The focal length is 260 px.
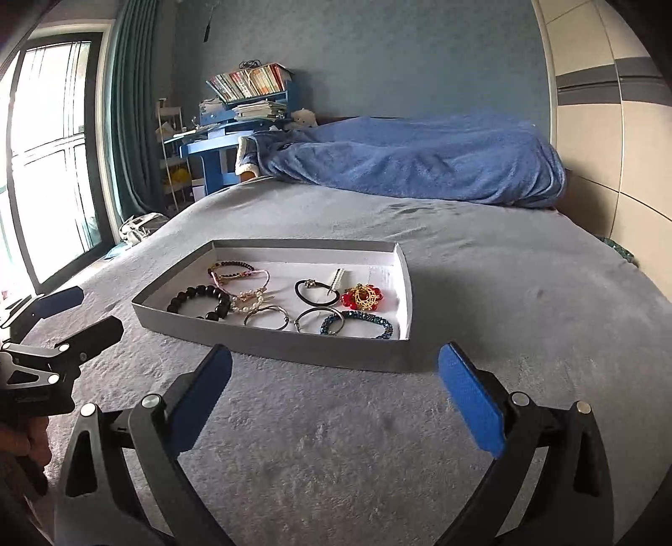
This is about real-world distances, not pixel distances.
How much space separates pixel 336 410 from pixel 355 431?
0.022m

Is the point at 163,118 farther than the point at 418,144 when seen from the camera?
Yes

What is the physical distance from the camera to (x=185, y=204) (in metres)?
1.910

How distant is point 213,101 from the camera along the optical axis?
1.439 metres

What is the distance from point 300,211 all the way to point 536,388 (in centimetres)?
61.2

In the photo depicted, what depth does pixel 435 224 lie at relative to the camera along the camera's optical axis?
53.7 centimetres

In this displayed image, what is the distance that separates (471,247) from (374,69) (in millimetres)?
1583

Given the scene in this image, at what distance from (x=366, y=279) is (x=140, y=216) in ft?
6.172

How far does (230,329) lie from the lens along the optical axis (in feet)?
0.652

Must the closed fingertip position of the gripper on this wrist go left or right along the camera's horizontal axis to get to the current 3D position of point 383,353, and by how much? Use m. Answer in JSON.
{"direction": "right", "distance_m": 0.036}

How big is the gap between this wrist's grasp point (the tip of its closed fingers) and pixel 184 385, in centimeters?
7.7

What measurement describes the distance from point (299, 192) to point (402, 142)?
51.2 centimetres

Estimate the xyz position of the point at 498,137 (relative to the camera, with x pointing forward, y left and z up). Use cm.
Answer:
(74.7, -64.2, 53.3)

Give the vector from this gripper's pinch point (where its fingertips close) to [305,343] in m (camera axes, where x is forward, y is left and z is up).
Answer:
(0.061, 0.022, -0.015)

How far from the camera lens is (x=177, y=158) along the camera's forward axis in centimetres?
176.2

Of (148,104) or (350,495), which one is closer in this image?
(350,495)

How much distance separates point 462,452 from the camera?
0.403ft

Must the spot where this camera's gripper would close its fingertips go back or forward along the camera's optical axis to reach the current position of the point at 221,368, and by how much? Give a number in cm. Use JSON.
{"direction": "back", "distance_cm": 3.0}

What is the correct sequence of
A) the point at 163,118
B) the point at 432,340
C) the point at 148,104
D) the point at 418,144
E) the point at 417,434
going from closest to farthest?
1. the point at 417,434
2. the point at 432,340
3. the point at 418,144
4. the point at 148,104
5. the point at 163,118

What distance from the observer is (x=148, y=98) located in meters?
1.270

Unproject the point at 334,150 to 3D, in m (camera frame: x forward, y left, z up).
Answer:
(0.979, -0.004, 0.513)

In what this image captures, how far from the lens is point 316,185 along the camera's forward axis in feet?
3.280

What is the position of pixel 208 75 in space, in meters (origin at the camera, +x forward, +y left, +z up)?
(1.452, 1.020, 1.628)

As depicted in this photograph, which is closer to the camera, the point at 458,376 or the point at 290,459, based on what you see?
the point at 458,376

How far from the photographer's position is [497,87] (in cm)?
113.2

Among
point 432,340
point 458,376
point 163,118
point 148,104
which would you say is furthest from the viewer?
point 163,118

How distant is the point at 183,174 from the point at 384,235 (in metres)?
2.107
